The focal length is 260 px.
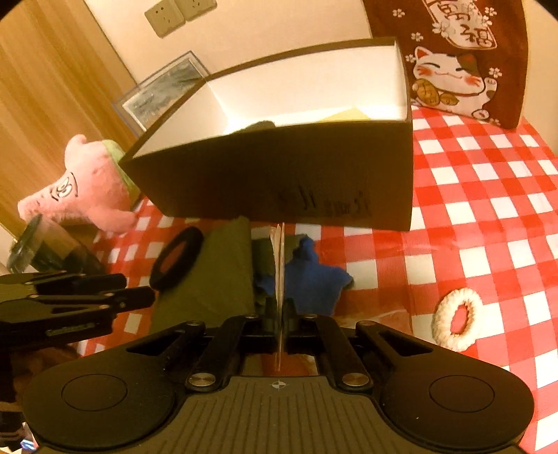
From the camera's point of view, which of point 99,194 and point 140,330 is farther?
point 99,194

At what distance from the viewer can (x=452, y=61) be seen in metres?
0.226

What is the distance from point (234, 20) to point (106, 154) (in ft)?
1.288

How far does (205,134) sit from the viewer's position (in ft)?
1.431

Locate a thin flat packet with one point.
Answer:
(279, 265)

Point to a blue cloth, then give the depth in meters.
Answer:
(314,279), 0.204 meters

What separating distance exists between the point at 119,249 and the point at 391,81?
1.676 ft

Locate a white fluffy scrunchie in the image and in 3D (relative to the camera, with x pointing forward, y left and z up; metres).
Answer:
[453, 321], at (0.166, -0.139, -0.063)

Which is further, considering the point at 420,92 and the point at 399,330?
the point at 420,92

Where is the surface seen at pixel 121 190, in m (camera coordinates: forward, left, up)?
(0.391, 0.276, 0.088)

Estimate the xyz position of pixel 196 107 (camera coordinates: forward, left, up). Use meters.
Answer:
(0.405, 0.146, 0.237)

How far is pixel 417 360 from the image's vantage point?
0.060 metres

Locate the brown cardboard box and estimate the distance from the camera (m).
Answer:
(279, 182), 0.230 m

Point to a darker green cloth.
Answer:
(268, 251)

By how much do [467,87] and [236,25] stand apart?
0.477m

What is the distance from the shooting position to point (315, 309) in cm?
18.4

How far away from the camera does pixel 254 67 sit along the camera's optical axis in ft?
1.199

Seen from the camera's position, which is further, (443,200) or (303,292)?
(443,200)

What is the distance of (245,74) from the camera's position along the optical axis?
0.383m

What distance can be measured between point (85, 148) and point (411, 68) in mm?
560

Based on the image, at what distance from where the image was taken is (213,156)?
22.6 centimetres

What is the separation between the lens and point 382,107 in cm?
34.9
